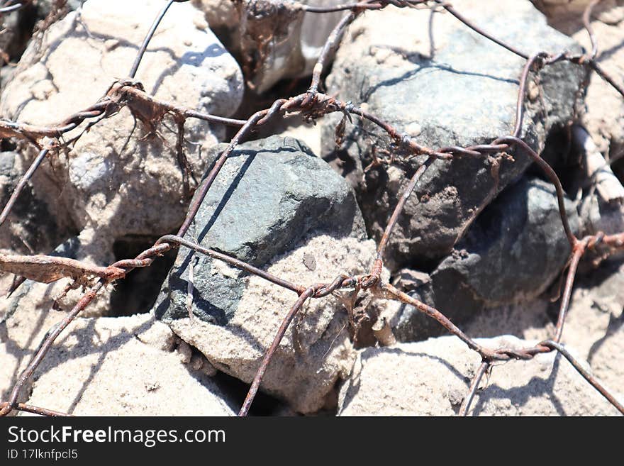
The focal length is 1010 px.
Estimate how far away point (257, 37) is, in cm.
54.3
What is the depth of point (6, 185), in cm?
49.9
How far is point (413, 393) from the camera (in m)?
0.463
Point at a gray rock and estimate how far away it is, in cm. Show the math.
Pixel: (281, 242)
Endpoints: (266, 389), (276, 136)
Size in pixels = sqrt((276 - 266)**2 + (389 - 136)**2) = 253 px
Actual size ~ 11.5 cm
Distance = focal length * actual size / size in pixels = 1010 * 11.5 / 253 = 45.9 cm
